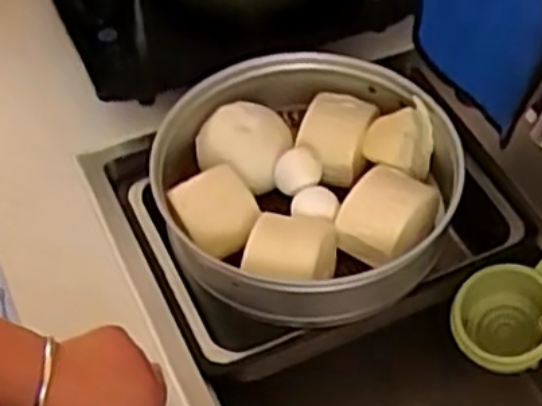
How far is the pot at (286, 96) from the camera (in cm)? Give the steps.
Opposite edges: (148, 176), (465, 176)
Real size ~ 29.7 cm
Apparent size = 465 - 148 = 317 px
Focal length ~ 830 px
Depth = focal length * real size / apparent size = 830 * 29.7 / 317 = 77.8 cm
